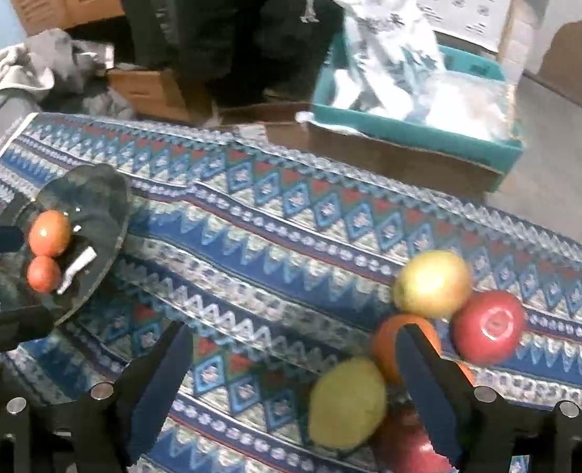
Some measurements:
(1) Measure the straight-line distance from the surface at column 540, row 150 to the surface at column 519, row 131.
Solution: Around 27.7 inches
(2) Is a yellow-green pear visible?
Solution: Yes
